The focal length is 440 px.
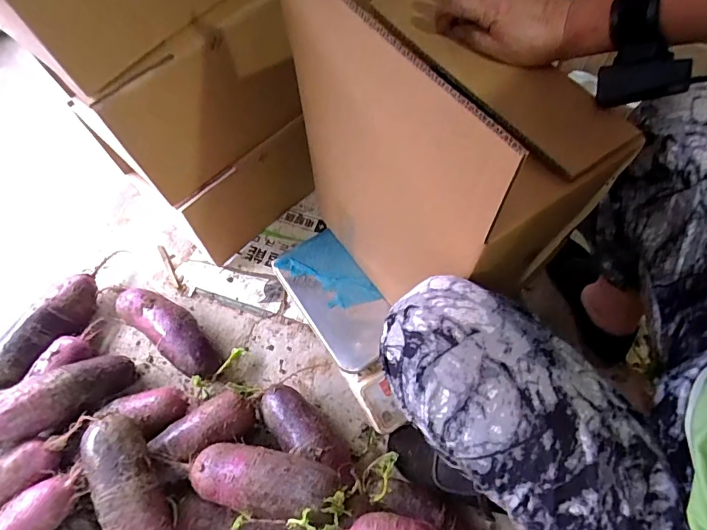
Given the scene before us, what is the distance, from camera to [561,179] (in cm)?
37.3

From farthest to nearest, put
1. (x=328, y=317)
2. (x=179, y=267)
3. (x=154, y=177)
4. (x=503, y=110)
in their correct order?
1. (x=179, y=267)
2. (x=328, y=317)
3. (x=154, y=177)
4. (x=503, y=110)

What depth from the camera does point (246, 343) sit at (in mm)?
744

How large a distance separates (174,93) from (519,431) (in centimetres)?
51.1

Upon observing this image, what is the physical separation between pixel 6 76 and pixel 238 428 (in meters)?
0.976

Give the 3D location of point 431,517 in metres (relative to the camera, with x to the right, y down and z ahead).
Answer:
(0.101, 0.326, 0.563)

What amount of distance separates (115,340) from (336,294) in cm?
39.5

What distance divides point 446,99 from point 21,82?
43.49 inches

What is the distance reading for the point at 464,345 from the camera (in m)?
0.332

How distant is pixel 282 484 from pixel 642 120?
562mm

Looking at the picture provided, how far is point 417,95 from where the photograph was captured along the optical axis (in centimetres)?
31.7

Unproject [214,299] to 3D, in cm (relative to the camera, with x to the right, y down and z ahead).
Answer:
(-24.2, 6.1, 78.1)

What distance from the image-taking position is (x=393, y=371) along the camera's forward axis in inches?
14.64

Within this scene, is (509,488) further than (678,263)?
No

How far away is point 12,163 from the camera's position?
929 millimetres

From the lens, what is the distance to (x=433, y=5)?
0.469 meters

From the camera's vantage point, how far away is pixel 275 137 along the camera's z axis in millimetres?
659

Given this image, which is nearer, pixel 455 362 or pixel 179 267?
pixel 455 362

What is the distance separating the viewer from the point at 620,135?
0.395 m

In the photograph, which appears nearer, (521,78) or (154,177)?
(521,78)

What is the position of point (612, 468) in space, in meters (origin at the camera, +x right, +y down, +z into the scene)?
(0.191, 0.150, 0.316)

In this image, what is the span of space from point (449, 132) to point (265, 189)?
1.542 feet

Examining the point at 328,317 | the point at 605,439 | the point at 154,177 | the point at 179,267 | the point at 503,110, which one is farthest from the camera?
the point at 179,267
